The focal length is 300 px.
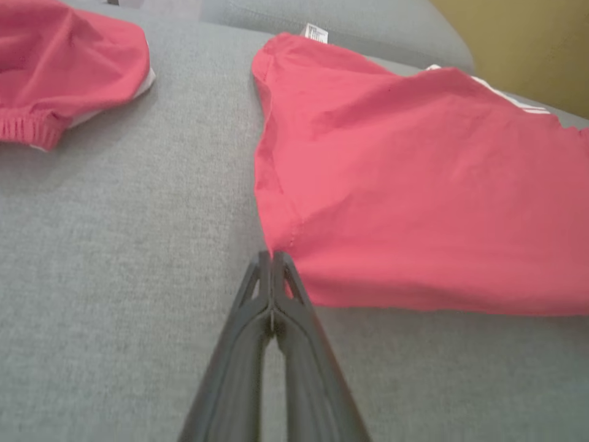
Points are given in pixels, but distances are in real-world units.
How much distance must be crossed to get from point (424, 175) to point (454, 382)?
14.5cm

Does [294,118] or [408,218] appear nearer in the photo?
[408,218]

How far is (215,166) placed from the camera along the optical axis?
20.6 centimetres

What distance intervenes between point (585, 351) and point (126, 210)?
32.5cm

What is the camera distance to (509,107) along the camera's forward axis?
356 millimetres

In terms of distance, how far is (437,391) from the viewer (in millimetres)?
171

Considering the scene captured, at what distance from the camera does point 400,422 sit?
15.8cm

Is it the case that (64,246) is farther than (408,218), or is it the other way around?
(408,218)

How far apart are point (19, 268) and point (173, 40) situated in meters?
0.262

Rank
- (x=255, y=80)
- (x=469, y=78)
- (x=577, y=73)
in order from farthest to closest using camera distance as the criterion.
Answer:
1. (x=577, y=73)
2. (x=469, y=78)
3. (x=255, y=80)

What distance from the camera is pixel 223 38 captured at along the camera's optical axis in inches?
12.88

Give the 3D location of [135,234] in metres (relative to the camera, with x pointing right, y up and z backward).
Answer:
(-0.091, -0.007, -0.164)

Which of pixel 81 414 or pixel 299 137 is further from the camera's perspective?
pixel 299 137

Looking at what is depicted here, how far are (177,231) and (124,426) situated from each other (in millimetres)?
100

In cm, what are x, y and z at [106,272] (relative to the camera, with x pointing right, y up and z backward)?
(-10.0, -2.7, -14.9)

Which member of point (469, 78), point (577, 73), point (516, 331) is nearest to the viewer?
point (516, 331)

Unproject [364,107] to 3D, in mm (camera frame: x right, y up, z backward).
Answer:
(60, 98, -267)

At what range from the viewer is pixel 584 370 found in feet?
0.679

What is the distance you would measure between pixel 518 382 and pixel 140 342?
22.6 centimetres

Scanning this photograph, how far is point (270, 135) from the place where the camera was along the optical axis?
22.0cm

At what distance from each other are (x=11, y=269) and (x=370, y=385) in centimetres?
19.8

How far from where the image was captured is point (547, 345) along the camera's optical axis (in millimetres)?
207

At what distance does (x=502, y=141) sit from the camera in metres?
0.307
